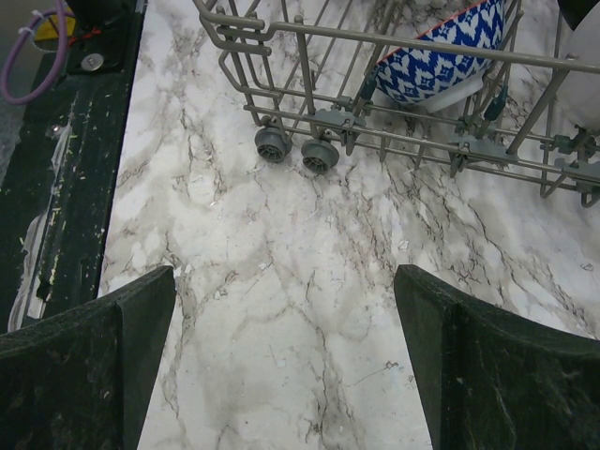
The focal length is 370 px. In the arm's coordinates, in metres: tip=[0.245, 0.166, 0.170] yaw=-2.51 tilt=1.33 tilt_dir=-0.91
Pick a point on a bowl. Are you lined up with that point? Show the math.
Bowl: pixel (427, 79)
Spot straight below the gripper: (310, 337)
Offset right in the image: about 0.099 m
Offset up in the image: about 0.171 m
Image right, in the arm's axes = (cos(yaw), sin(yaw)) = (cos(-2.51), sin(-2.51)) = (-0.807, -0.590)
Image up, in the arm's axes = (-sin(yaw), cos(yaw)) = (0.590, -0.807)
Move = offset right * image right + offset up * image up = 0.099 * (-0.807, -0.590) + 0.171 * (0.590, -0.807) = (0.021, -0.196) m
Goal = tip + move = (0.245, 0.166) + (0.021, -0.196) = (0.266, -0.030) m
Length of the move = sqrt(0.021^2 + (-0.196)^2) = 0.197 m
Lined up (within 0.02 m)? 0.197 >= 0.02, so no
